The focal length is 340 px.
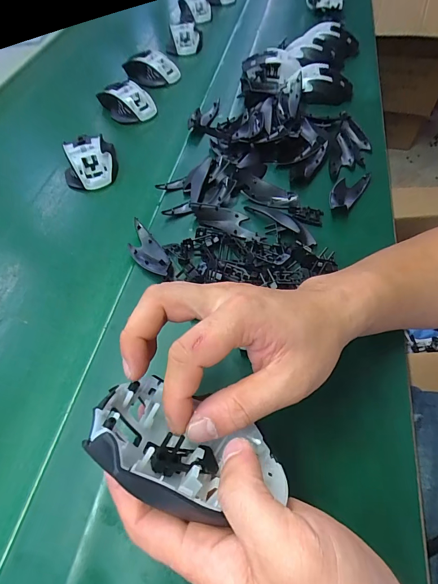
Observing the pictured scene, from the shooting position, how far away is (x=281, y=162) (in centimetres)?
47.6

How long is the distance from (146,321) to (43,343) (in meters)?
0.20

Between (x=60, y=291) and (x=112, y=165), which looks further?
(x=112, y=165)

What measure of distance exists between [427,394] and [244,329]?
1.131 feet

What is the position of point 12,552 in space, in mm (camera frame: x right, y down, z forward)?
(-153, 192, 250)

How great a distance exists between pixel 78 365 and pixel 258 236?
24.0 cm

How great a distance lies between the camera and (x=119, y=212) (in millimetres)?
445

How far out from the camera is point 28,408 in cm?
31.2

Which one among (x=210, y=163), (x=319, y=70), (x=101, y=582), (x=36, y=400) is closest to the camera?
(x=101, y=582)

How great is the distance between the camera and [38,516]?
10.32 inches

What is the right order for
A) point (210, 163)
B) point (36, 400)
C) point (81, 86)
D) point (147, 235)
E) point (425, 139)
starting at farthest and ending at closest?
point (425, 139)
point (81, 86)
point (210, 163)
point (147, 235)
point (36, 400)

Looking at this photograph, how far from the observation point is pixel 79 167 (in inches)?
18.08

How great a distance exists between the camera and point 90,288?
0.39 m

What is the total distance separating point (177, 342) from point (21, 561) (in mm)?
213

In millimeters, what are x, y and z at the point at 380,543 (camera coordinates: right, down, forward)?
(123, 191, 258)

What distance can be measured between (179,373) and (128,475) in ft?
0.18

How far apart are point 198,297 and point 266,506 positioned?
0.381 feet

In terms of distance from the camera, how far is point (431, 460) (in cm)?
36.8

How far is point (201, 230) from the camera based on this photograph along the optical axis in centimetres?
39.6

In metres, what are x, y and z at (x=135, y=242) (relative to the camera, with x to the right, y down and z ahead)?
(-0.100, -0.059, 0.404)

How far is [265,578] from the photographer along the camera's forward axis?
142mm

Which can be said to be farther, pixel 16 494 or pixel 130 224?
pixel 130 224
